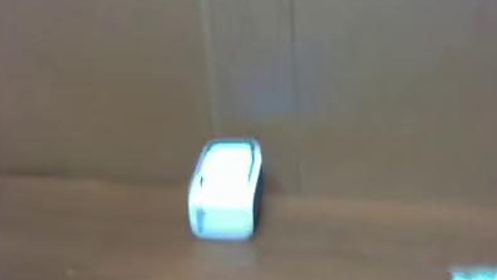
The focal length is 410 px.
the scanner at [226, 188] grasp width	9.8 centimeters
